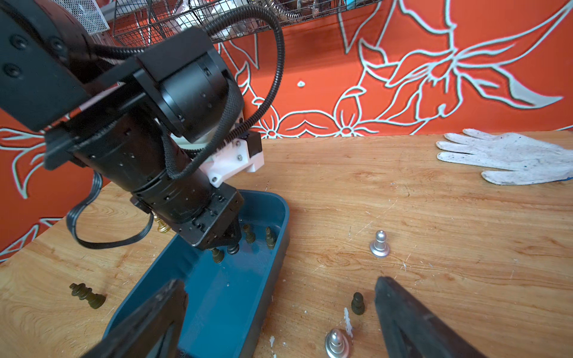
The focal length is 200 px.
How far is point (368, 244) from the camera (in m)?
0.303
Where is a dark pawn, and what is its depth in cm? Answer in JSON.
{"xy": [357, 304], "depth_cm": 23.0}
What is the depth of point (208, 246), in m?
0.210
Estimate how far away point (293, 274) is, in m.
0.292
